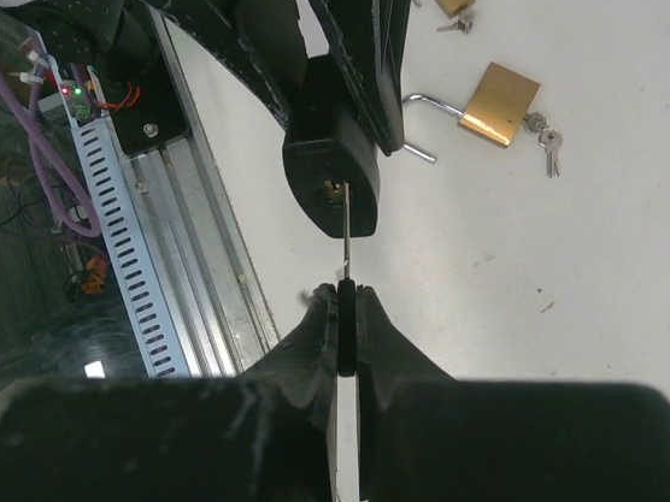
Q: what depth is the key at (348, 326) at
Tell me briefly.
A: Around 10.7 cm.
Q: depth from camera for the black padlock at (334, 169)
Answer in a sentence.
A: Its depth is about 15.7 cm.
Q: how about point (588, 192), is it farther than 50 cm from the camera
Answer yes or no.
A: no
Q: Point (25, 160) is how far from the camera? Answer in a sentence.
A: Point (25, 160) sits about 96.7 cm away.
Q: Point (468, 145) further away than point (297, 465)? Answer yes or no.
A: yes
